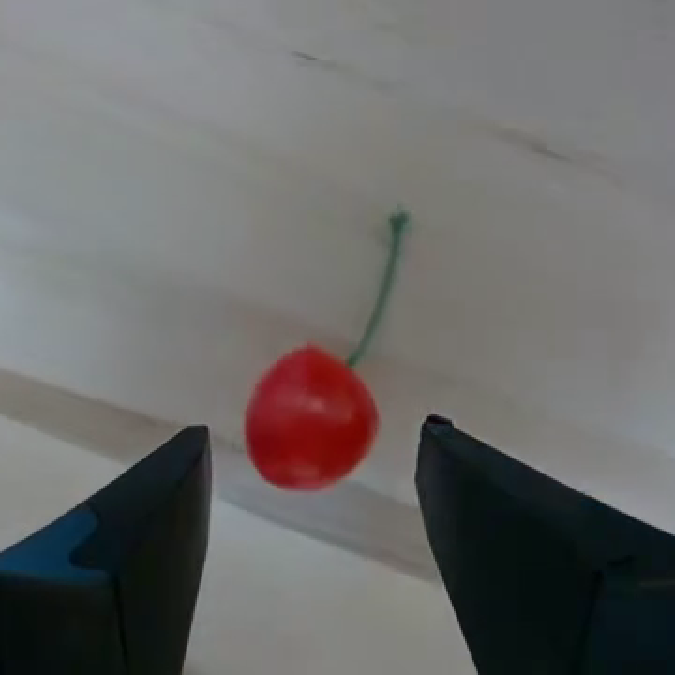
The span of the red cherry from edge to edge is 2.5 centimeters.
